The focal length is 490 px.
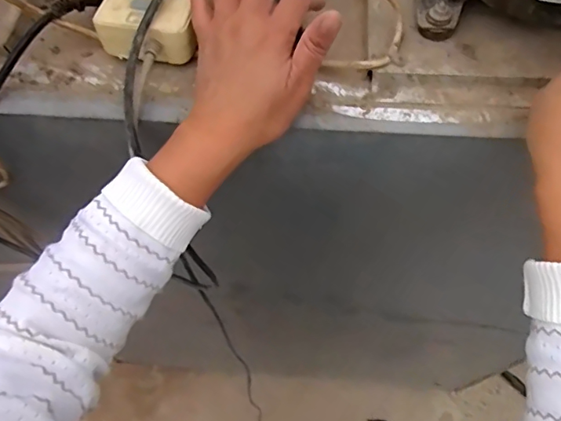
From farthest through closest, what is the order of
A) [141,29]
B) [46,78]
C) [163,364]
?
[163,364] > [46,78] > [141,29]

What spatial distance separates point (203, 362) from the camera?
1827mm

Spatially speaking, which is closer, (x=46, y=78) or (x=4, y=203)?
(x=46, y=78)

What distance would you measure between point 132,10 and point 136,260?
19.8 cm

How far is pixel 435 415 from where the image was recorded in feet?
5.678

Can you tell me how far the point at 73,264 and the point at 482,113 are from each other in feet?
1.062

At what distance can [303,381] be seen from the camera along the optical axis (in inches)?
68.42

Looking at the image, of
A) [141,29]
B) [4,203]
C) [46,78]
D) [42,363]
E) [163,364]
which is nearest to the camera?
[42,363]

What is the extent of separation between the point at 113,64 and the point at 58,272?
7.09 inches

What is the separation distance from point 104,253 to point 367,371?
157.6 centimetres

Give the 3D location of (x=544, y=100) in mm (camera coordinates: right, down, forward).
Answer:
(179, -75, 317)

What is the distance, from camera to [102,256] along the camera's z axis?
0.349m

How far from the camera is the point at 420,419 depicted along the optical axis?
5.728ft

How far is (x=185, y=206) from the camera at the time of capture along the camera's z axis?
352 mm

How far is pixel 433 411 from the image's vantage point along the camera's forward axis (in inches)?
68.36

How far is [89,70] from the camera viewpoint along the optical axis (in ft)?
1.376

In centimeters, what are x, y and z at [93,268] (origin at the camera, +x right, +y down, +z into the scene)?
(-12.9, 3.9, 34.8)

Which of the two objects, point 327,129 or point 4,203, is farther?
point 4,203

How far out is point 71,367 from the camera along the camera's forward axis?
1.114 feet

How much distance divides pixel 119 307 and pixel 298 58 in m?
0.218

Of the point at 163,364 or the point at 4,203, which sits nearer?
the point at 4,203

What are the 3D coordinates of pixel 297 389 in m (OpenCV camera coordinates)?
(0.065, 0.624, 1.738)

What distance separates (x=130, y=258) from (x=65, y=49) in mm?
210
